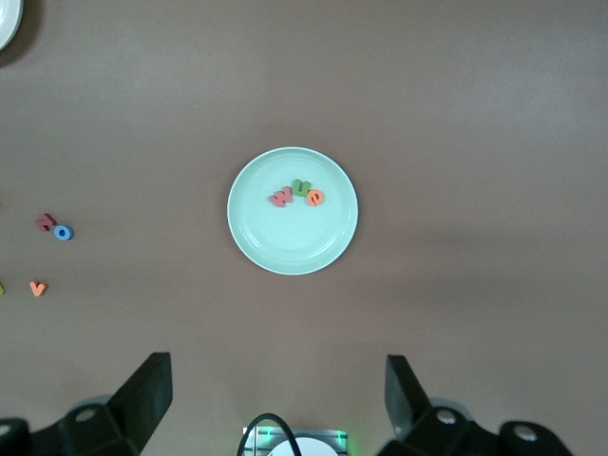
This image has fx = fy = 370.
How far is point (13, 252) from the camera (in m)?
0.607
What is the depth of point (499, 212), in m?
0.581
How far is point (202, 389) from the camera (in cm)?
67.0
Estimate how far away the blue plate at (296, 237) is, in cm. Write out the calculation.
Real span: about 19.8 cm
Edges: (227, 210), (357, 210)
Apparent span = 357 - 227 = 130 px
Depth = focal length * real span / apparent span = 370 * 19.8 / 130 = 56.4 cm
